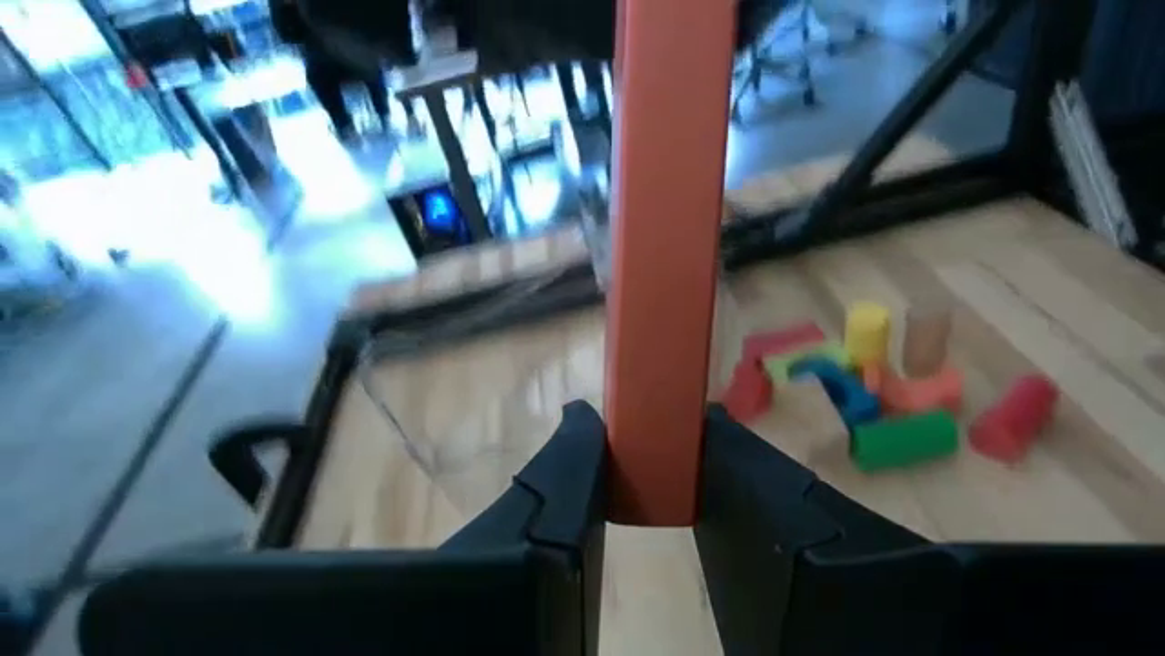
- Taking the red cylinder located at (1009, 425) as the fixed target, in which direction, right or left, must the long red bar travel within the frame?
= right
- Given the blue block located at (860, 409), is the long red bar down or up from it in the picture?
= up
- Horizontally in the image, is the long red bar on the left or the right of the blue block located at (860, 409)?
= left
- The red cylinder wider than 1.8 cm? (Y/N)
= Y
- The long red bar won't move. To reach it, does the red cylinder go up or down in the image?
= up
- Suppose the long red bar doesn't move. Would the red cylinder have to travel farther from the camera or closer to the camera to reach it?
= closer
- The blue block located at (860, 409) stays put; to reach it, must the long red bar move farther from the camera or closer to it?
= farther
